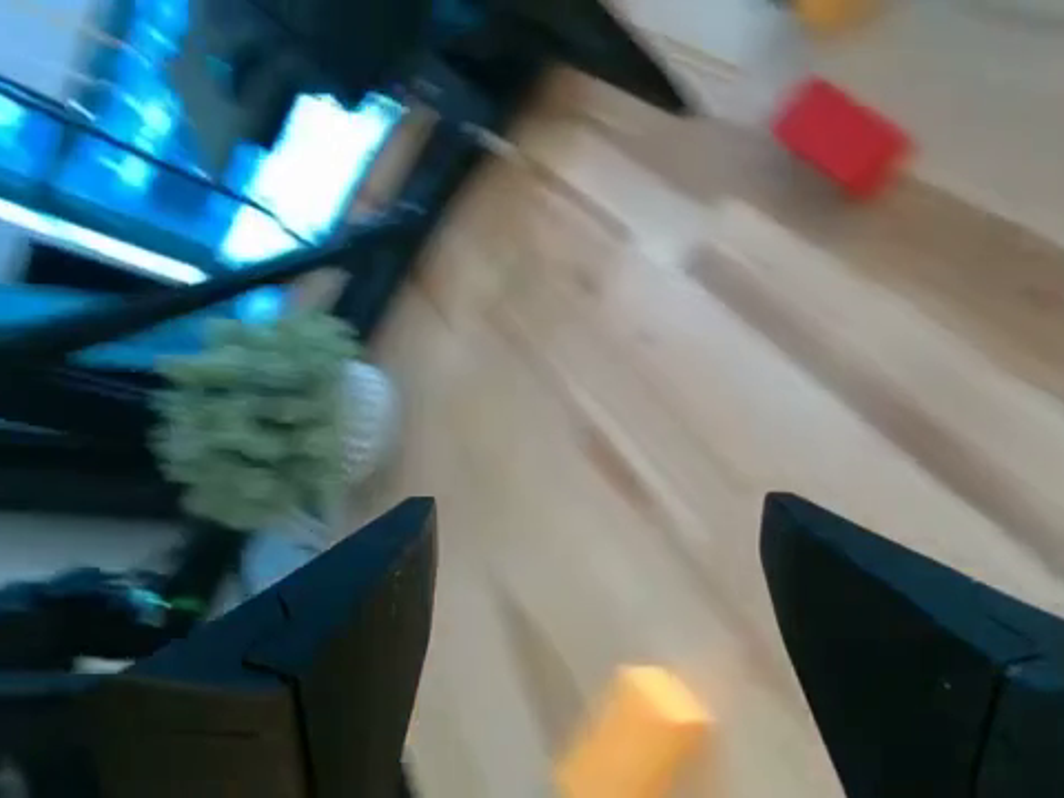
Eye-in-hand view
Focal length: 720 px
> Plotting raw top-origin pixel (x, y) centers on a standard y-up chart, which point sits nearer the chart's top, the orange block at (646, 732) or the red cube at (832, 131)?
The orange block
> Held up as a printed transparency and seen from its reverse side, which side of the red cube at (832, 131) would the orange block at (646, 732) be on, right or left?
Right
> Suppose the red cube at (832, 131) leans over sideways onto the orange block at (646, 732). Which side of the red cube at (832, 131) should be propped, right or left, camera's view?
Left
